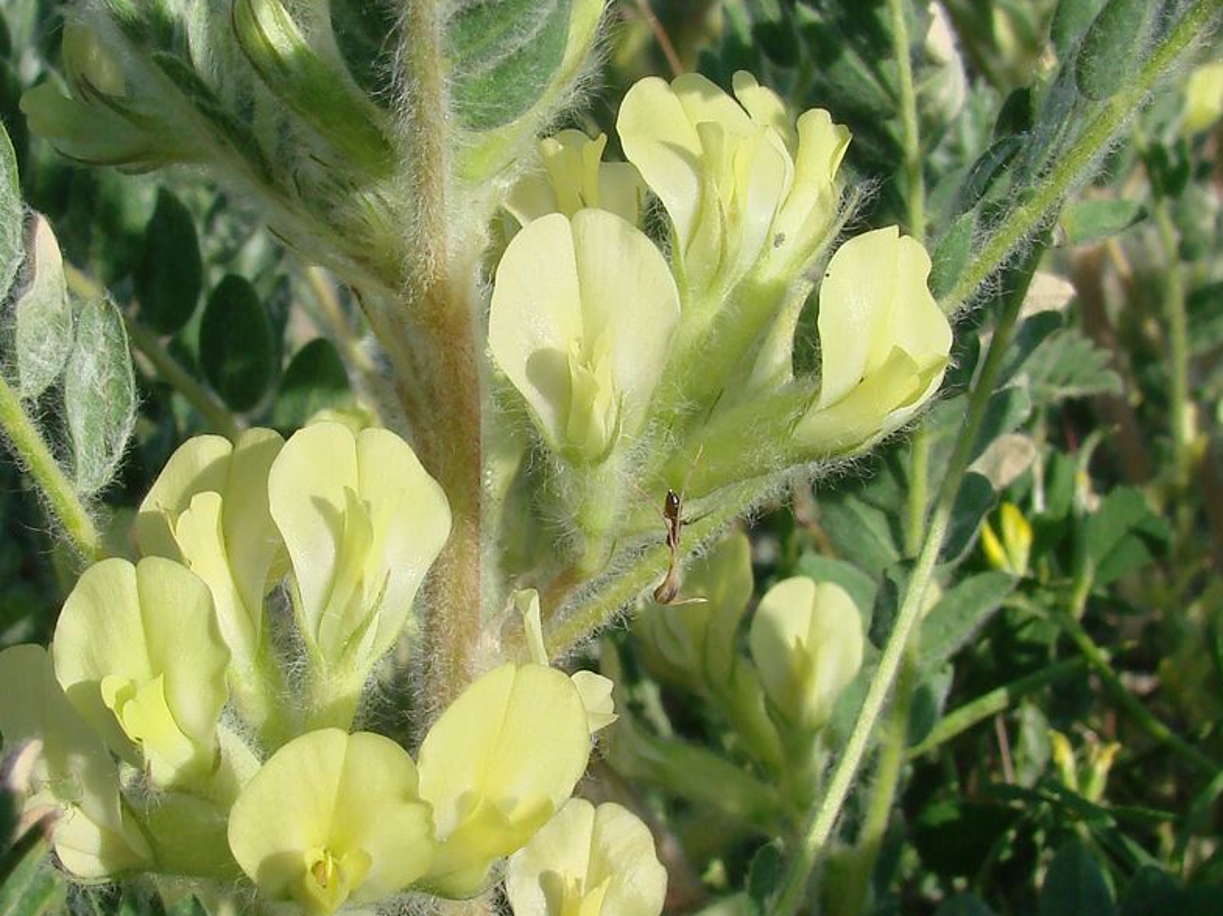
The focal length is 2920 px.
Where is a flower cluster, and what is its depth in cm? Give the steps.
Pixel: (703, 302)
Edges: (493, 307), (933, 302)
Size in the image = √((933 − 493)² + (307 − 302)²) = 440 px
Actual size ≈ 3.9 cm
Distance from the camera = focal length × actual size / size in the image = 2920 × 3.9 / 440 = 25.9 cm
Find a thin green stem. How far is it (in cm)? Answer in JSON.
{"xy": [851, 743], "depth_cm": 29.0}
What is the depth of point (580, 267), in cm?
25.2
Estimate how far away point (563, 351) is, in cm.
25.2
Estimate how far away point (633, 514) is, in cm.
25.9
